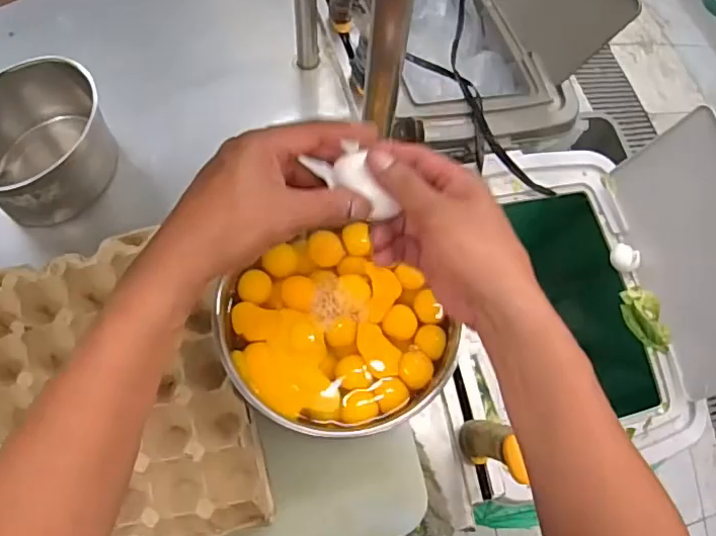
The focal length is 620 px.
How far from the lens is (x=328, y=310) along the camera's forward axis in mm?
504

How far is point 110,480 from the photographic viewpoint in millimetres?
301

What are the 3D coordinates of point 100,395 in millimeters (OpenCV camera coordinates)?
(-137, 65, 305)

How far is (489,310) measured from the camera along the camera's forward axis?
35.7 centimetres

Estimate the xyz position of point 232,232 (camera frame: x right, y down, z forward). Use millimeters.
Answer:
(-71, -22, 355)

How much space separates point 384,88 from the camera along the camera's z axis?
17.29 inches

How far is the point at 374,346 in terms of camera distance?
50.0cm

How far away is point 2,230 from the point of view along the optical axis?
0.679 meters

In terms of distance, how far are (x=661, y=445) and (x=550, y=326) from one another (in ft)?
1.948

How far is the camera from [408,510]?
1.791ft

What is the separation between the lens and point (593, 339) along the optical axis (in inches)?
48.53

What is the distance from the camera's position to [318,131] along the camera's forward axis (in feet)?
1.283

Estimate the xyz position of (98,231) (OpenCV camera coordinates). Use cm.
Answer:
(-31.1, -5.4, 71.1)
